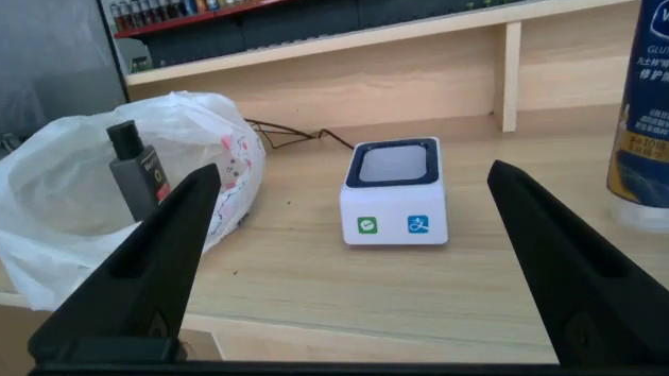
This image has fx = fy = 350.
Distance from camera to the spot at [275, 334]: does it exceed 700 millimetres?
=> no
If I'm looking through this camera, how far away is the spot at [252, 137] (millimeters)?
=> Depth: 475 millimetres.
Which one is more distant from the lens: the spot at [614, 168] or the spot at [594, 45]?
=> Looks like the spot at [594, 45].
Which of these two is further from the camera: the spot at [504, 63], the spot at [505, 334]?
=> The spot at [504, 63] is further away.
How far is the spot at [580, 331] from me, looking through this camera (millimeters)?
=> Around 77 millimetres.
